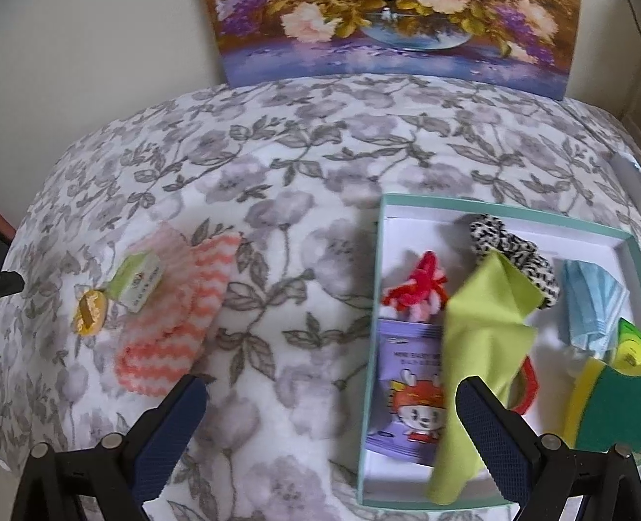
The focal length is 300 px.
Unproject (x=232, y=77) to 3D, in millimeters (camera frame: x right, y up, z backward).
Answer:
(-150, 315, -428)

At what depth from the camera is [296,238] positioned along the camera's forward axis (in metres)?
0.268

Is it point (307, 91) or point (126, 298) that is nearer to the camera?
point (126, 298)

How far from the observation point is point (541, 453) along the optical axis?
0.167 ft

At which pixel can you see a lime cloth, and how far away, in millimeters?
[479,349], 162 millimeters

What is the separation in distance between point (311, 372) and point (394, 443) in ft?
0.264

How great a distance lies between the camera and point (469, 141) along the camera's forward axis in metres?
0.306

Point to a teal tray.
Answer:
(639, 257)

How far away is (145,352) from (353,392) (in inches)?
6.20

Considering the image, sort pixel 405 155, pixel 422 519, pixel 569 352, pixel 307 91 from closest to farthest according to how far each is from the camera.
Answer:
pixel 422 519 < pixel 569 352 < pixel 405 155 < pixel 307 91

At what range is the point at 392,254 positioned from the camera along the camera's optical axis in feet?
0.801

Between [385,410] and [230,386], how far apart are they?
0.119 metres

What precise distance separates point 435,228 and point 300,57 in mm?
355

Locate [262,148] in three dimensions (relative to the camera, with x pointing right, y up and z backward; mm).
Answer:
(-65, 126, -318)

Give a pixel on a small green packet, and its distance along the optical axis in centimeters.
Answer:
(136, 280), 19.5 centimeters

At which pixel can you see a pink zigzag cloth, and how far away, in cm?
[176, 305], 21.2 cm

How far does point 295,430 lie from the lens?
0.189m

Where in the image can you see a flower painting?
(397, 6)

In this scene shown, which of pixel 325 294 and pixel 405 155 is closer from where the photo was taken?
pixel 325 294

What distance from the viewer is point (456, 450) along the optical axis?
0.130 metres

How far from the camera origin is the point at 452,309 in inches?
7.46

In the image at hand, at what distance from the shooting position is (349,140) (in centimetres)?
32.2
